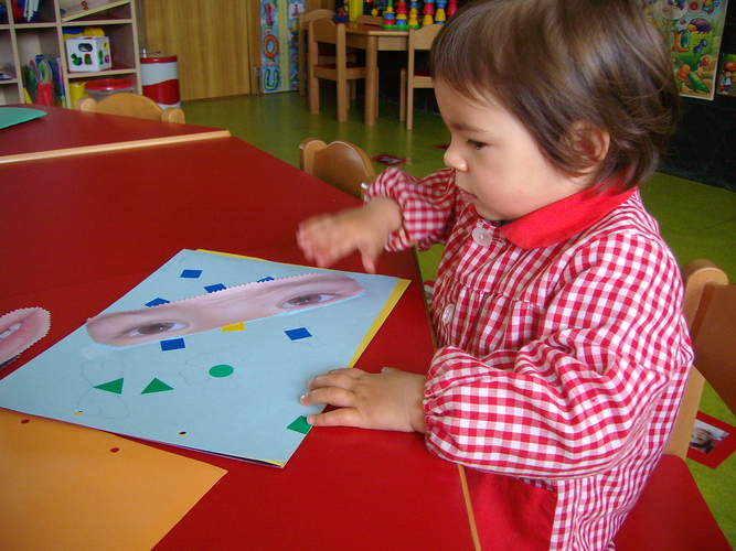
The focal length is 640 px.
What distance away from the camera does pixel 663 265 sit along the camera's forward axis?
577 millimetres

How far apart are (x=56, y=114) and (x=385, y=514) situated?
1.50 metres

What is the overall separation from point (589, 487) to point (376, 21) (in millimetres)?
4516

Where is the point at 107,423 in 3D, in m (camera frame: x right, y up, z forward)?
(-0.21, -0.12, 0.51)

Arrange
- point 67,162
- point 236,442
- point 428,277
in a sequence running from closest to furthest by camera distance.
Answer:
point 236,442 → point 67,162 → point 428,277

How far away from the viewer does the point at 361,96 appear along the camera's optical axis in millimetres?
5445

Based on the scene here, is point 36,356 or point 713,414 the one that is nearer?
point 36,356

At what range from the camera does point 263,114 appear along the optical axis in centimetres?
458

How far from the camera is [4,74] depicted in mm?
3420

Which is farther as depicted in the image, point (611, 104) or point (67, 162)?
point (67, 162)

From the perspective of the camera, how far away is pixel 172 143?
135 centimetres

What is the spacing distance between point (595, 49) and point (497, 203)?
16 centimetres

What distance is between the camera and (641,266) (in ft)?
1.85

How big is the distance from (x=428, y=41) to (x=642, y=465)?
3.87m

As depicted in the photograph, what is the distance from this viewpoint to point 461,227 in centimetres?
84

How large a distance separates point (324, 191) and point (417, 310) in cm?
43

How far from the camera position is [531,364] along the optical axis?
545 mm

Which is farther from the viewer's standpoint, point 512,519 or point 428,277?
point 428,277

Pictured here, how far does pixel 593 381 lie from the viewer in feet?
1.66

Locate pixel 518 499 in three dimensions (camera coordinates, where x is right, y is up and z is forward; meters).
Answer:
(0.15, -0.22, 0.63)

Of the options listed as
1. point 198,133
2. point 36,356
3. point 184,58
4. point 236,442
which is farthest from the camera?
point 184,58

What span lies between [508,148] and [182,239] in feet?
1.56

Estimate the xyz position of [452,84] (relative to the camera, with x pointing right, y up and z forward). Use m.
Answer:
(0.08, 0.18, 0.60)
